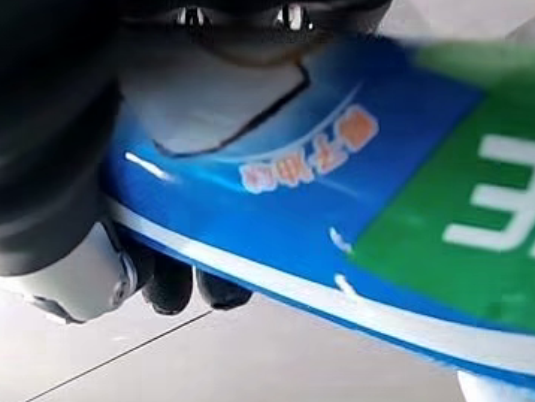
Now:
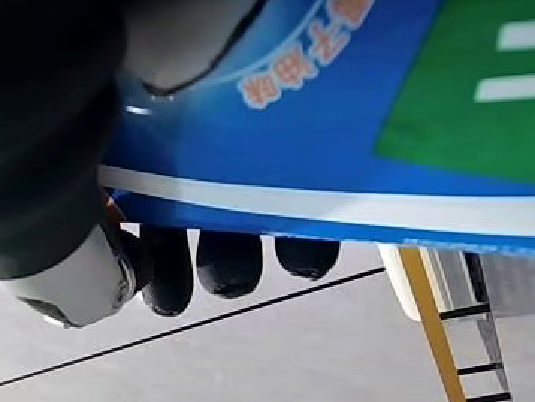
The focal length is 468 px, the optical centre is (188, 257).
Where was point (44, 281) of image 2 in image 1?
on the gripper
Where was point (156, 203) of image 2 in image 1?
on the gripper
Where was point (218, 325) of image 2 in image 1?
hidden
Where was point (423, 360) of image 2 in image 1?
hidden
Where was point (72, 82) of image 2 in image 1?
on the gripper
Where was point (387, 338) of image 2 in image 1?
hidden
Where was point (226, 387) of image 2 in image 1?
hidden
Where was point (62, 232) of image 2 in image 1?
on the gripper
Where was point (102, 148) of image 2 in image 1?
on the gripper
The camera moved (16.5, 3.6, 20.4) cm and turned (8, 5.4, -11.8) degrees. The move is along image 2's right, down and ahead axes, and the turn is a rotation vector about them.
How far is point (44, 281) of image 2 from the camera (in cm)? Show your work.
In image 1: it moves with the camera, so can't triangulate
Estimated depth: about 9.4 cm
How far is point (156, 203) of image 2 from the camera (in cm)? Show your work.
In image 1: it moves with the camera, so can't triangulate
Estimated depth: about 10.5 cm
